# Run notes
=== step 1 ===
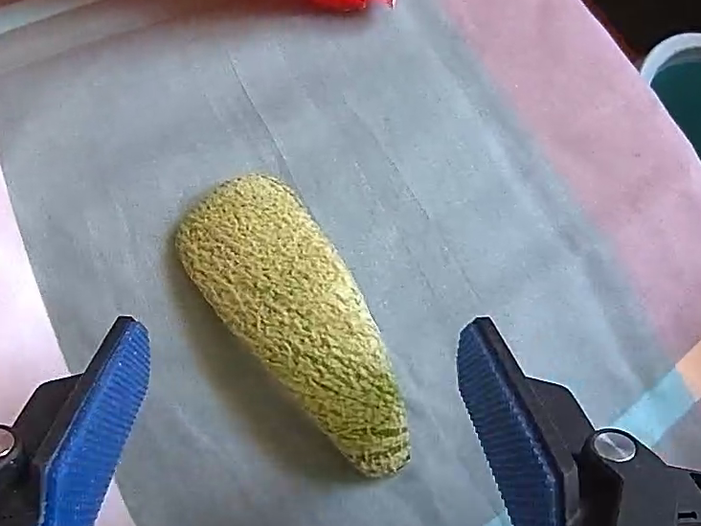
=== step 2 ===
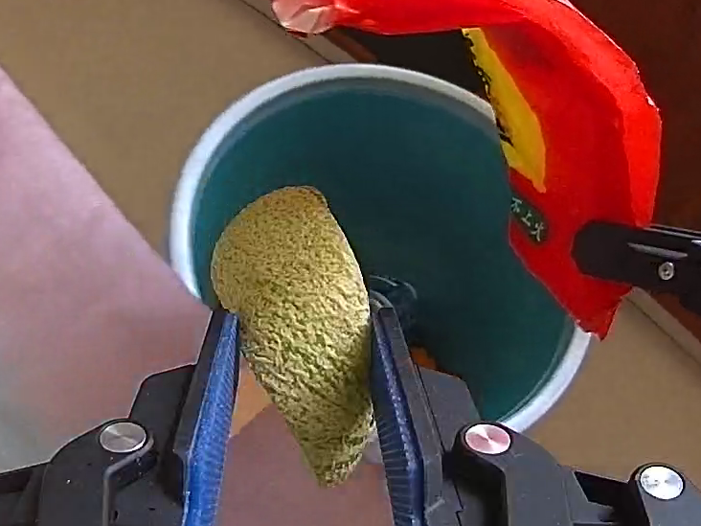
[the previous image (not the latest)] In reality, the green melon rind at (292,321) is 3cm wide.
